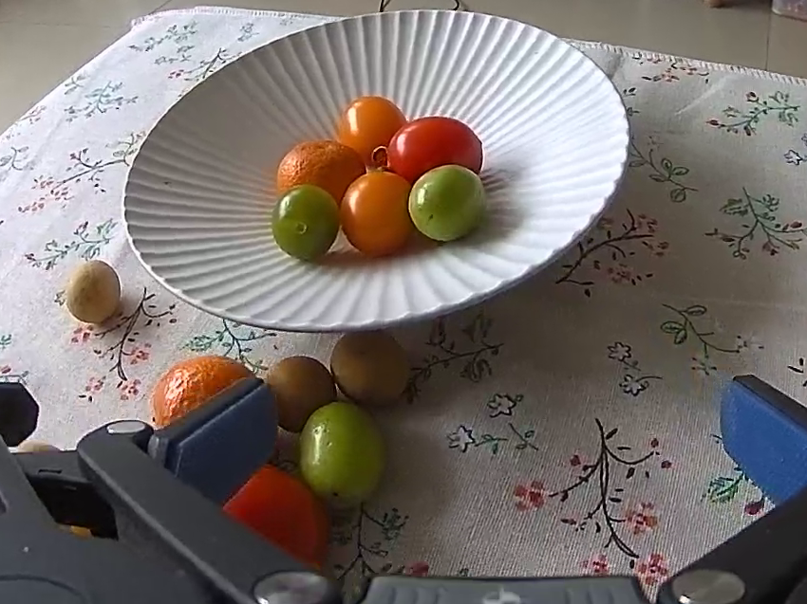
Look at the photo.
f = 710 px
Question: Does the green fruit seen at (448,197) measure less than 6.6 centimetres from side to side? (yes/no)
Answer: Yes.

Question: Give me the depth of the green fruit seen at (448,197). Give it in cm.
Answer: That's 25.2 centimetres.

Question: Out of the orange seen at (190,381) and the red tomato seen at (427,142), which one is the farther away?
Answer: The red tomato.

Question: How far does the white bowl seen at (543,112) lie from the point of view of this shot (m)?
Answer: 0.306 metres.

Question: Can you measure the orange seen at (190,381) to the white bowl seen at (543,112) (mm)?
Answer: Just about 184 millimetres.

